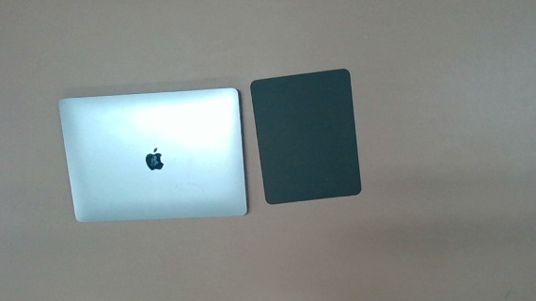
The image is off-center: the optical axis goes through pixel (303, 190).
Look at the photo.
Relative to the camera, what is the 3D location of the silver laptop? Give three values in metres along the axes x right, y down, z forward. [-0.256, -0.058, 0.612]
